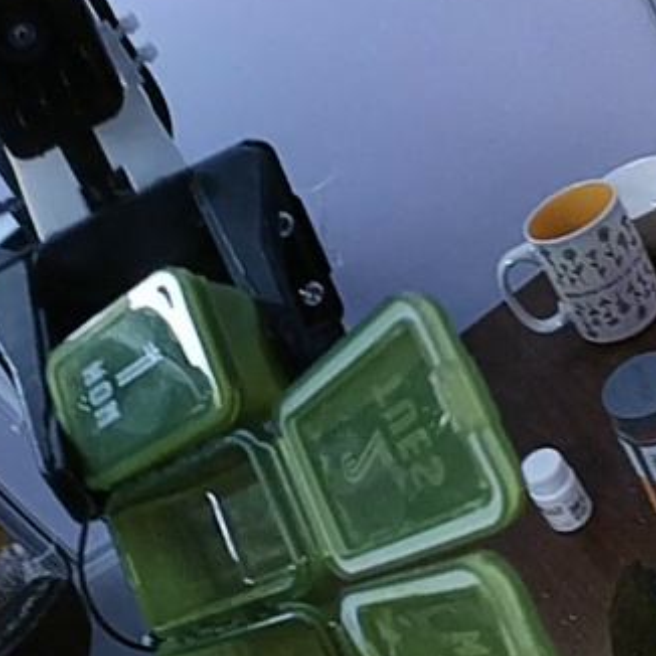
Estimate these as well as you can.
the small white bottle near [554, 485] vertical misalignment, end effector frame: Down: 21.5 cm.
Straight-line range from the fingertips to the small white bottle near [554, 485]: 36.0 cm.
